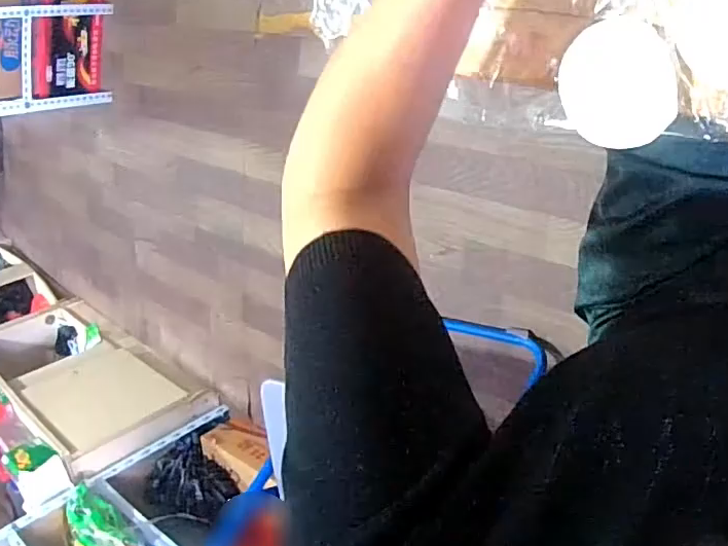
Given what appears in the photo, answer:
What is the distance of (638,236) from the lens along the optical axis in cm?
47.5

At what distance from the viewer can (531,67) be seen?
407mm

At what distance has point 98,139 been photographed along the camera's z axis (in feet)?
6.837

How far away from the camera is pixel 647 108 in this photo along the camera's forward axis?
0.351 meters

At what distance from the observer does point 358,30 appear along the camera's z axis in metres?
0.328

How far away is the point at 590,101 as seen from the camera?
37.4 centimetres

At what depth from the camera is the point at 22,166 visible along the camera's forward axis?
2582 mm

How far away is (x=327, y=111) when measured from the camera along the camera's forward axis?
0.335 metres

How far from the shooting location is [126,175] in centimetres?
199.6
